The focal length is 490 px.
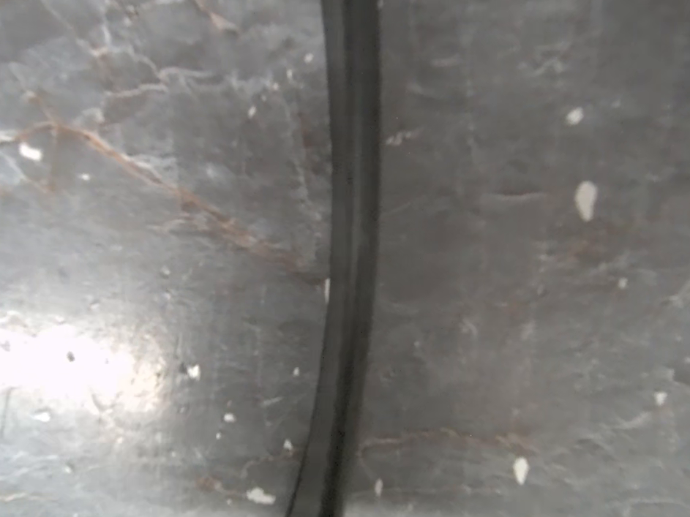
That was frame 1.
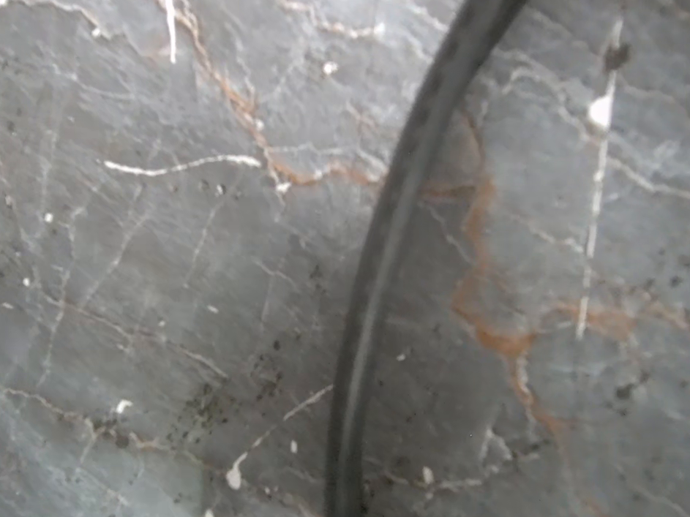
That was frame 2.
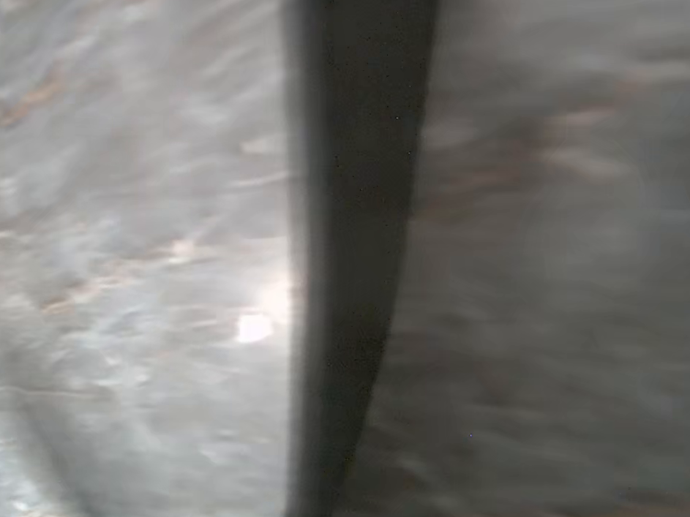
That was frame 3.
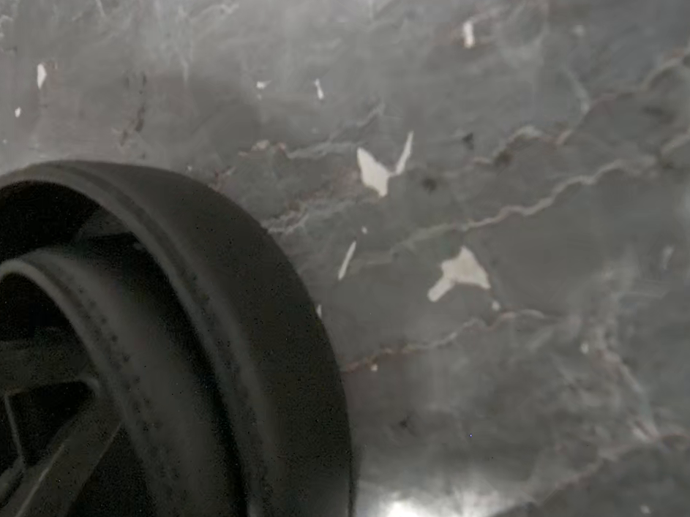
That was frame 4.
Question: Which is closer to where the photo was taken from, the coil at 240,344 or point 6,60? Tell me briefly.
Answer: That's the coil at 240,344.

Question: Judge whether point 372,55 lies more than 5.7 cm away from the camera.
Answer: yes

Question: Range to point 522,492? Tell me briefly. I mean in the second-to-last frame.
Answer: That's 7.2 cm.

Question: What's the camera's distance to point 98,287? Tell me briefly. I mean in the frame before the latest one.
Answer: 9.0 cm from the camera.

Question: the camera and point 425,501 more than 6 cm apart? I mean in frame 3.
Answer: yes

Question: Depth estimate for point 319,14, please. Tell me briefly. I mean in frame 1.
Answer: 8.5 cm.

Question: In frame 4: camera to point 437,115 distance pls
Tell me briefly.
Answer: 9.2 cm from the camera.

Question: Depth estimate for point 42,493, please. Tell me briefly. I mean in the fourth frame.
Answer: Looks like 9.3 cm.

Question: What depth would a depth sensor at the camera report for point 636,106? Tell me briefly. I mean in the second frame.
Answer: It's 8.5 cm away.

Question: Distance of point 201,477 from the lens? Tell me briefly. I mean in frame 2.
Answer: 10.1 cm from the camera.

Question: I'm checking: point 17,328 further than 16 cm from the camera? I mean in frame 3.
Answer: no

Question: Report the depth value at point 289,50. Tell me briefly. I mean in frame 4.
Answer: Maybe 10.5 cm.

